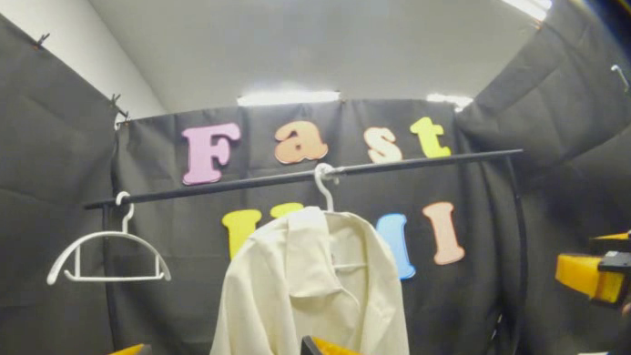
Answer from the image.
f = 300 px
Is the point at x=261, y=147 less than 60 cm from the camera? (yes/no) No.
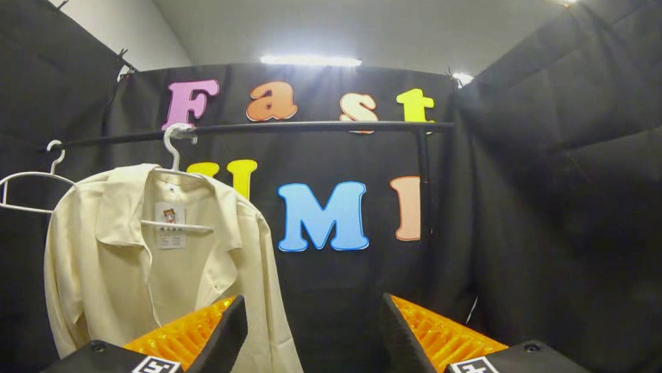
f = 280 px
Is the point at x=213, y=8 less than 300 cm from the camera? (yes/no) Yes.
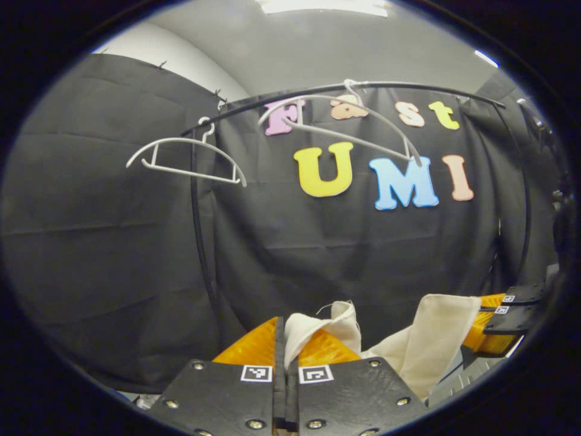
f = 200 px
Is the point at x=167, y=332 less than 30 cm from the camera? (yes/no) No.
